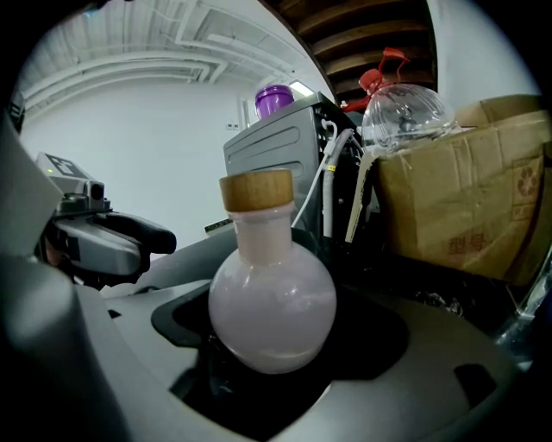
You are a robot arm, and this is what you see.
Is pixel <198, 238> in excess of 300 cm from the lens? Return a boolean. False
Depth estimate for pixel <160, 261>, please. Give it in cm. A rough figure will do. 18
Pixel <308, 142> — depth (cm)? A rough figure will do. 30
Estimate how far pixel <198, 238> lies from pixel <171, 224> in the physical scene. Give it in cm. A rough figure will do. 45
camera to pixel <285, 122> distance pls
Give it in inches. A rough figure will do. 12
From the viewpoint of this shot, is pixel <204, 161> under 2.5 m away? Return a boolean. True
